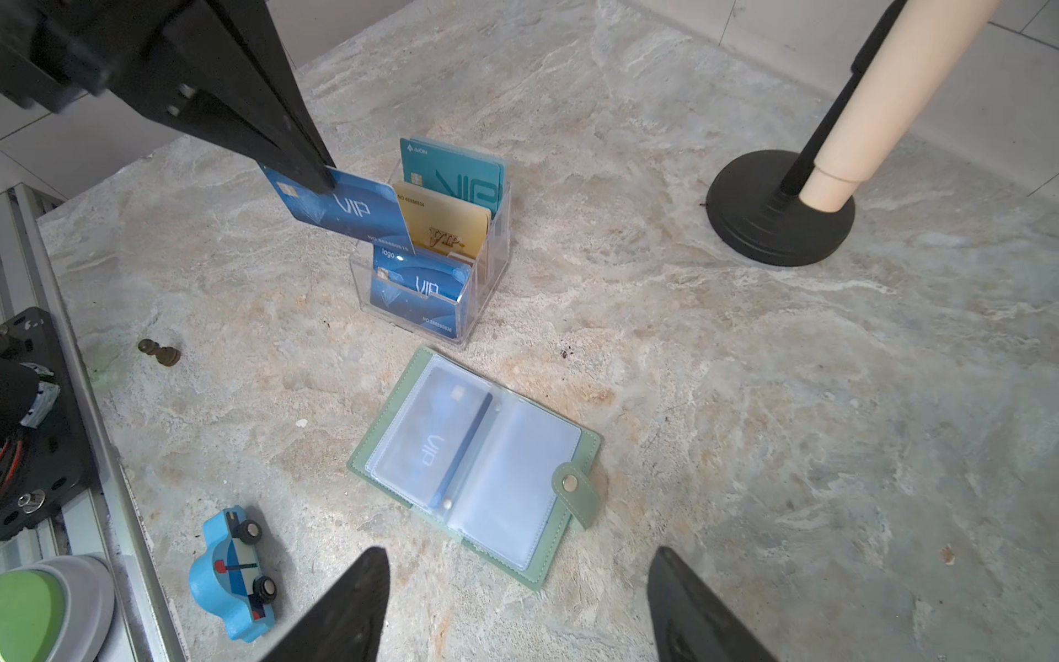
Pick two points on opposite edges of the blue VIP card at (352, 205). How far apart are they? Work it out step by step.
Real size: about 8.3 cm
Endpoints: (269, 181), (404, 221)
Size in the image = sqrt((404 - 269)^2 + (221 - 181)^2) = 141 px
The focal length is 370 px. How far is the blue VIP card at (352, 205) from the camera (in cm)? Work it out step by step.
Depth = focal length * real size / size in the image = 370 * 8.3 / 141 = 21.8 cm
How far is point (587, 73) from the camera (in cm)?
43.2
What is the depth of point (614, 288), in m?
0.32
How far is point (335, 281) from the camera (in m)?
0.35
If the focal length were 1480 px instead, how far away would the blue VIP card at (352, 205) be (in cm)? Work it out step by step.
Depth = focal length * real size / size in the image = 1480 * 8.3 / 141 = 87.1 cm
